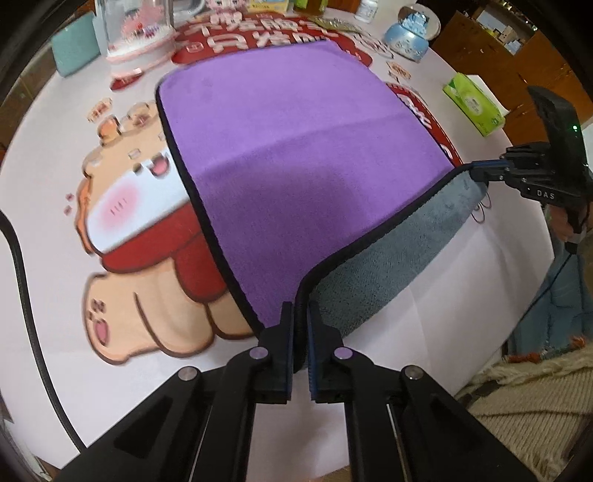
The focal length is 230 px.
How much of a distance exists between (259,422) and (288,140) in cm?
22.0

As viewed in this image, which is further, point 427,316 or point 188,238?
point 427,316

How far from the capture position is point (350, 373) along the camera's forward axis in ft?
0.214

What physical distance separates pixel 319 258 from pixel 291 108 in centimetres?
14.9

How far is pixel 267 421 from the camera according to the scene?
125mm

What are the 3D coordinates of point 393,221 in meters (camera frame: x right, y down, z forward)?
(0.075, -0.022, 0.162)

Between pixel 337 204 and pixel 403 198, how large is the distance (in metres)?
0.070

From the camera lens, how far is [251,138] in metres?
0.172

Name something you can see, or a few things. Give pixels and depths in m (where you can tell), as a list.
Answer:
- purple towel [296, 148]: 0.178 m
- tabletop [55, 185]

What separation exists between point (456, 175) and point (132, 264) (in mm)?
305

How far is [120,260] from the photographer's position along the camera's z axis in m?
0.130

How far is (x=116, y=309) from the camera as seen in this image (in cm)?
12.1

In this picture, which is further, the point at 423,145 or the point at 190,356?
the point at 423,145

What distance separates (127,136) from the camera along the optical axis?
154 mm

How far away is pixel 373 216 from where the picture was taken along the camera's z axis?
0.175 m

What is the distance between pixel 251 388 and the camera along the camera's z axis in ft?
0.199

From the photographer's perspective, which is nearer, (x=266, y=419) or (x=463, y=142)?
(x=266, y=419)

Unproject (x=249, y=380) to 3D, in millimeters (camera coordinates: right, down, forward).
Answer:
(-14, 40, 62)
